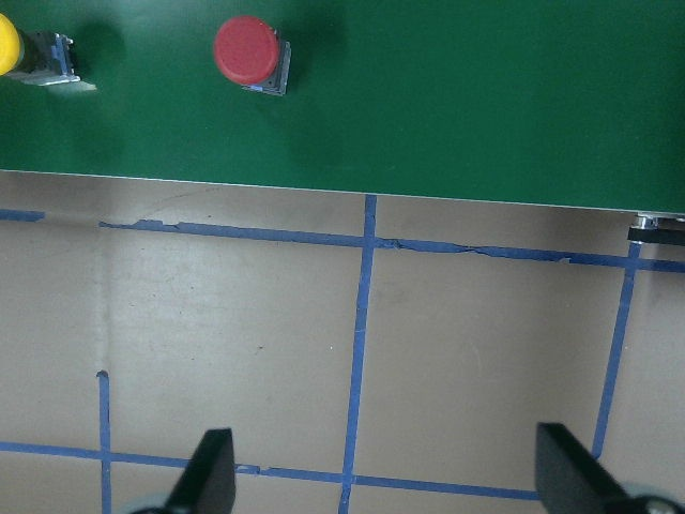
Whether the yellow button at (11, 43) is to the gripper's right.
no
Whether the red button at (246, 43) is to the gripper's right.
no
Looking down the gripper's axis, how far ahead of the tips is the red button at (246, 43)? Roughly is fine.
about 156 mm
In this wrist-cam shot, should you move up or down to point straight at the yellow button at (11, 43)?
up
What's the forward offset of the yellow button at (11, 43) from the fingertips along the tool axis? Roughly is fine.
about 156 mm
